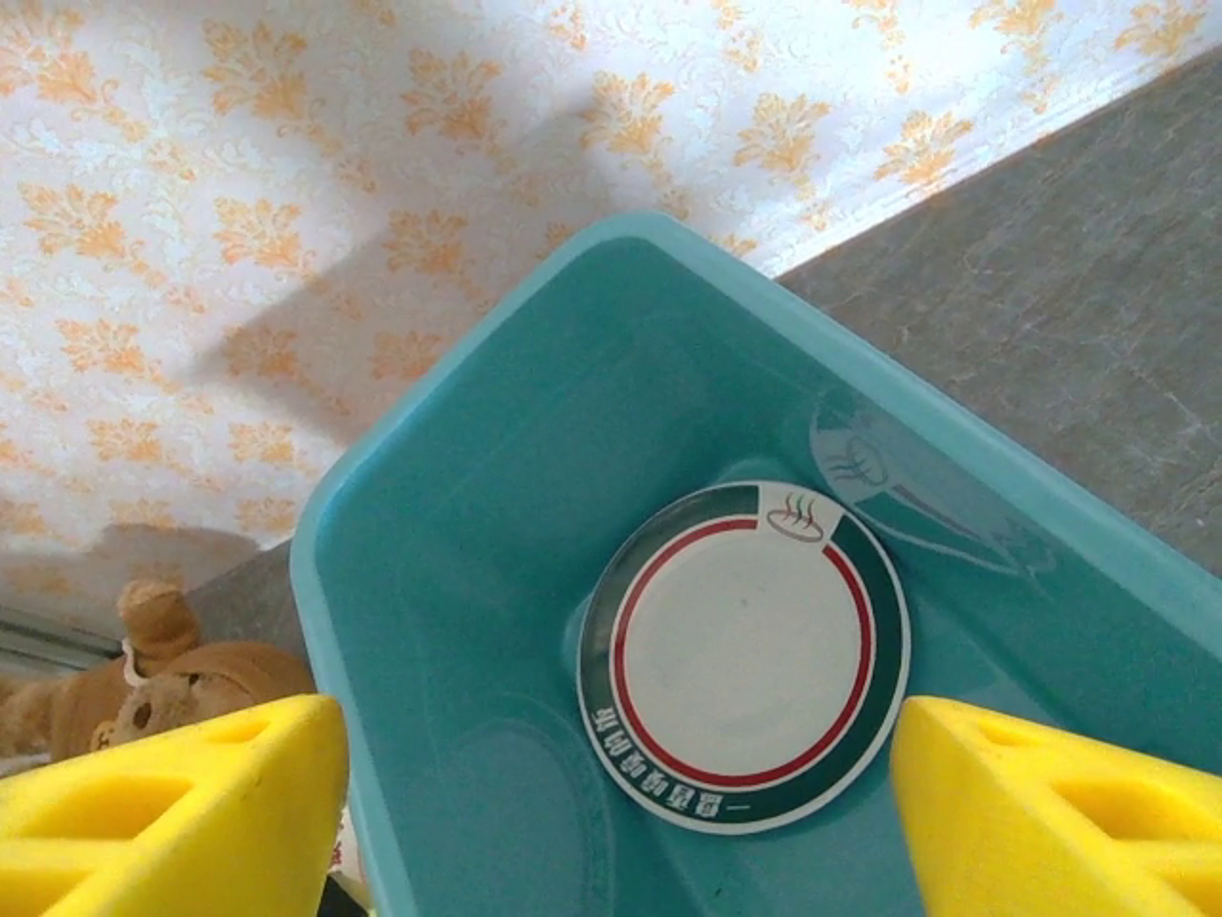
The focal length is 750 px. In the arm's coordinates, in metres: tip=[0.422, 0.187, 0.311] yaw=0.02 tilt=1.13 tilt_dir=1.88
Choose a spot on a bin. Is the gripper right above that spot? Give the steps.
Bin: pixel (478, 631)
Spot straight below the gripper: (986, 882)
Gap right in the image ≈ -0.211 m
Gap up in the image ≈ 0.120 m
Image right, in the arm's axes = (cos(yaw), sin(yaw)) = (cos(0.02), sin(0.02)) = (1.000, 0.020)
Image up, in the arm's axes = (-sin(yaw), cos(yaw)) = (-0.020, 1.000)
Move = gap right × image right + gap up × image up = -0.211 × (1.000, 0.020) + 0.120 × (-0.020, 1.000) = (-0.213, 0.116) m
Goal = tip + move = (0.422, 0.187) + (-0.213, 0.116) = (0.209, 0.303) m
Distance to move = √((-0.213)² + 0.116²) = 0.243 m
Lined up (within 0.02 m)? 0.243 ≥ 0.02, so no
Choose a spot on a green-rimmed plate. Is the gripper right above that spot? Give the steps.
Green-rimmed plate: pixel (745, 654)
Spot straight below the gripper: (986, 882)
Gap right in the image ≈ -0.088 m
Gap up in the image ≈ 0.105 m
Image right, in the arm's axes = (cos(yaw), sin(yaw)) = (cos(0.02), sin(0.02)) = (1.000, 0.020)
Image up, in the arm's axes = (-sin(yaw), cos(yaw)) = (-0.020, 1.000)
Move = gap right × image right + gap up × image up = -0.088 × (1.000, 0.020) + 0.105 × (-0.020, 1.000) = (-0.090, 0.103) m
Goal = tip + move = (0.422, 0.187) + (-0.090, 0.103) = (0.332, 0.290) m
Distance to move = √((-0.090)² + 0.103²) = 0.137 m
Lined up (within 0.02 m)? 0.137 ≥ 0.02, so no
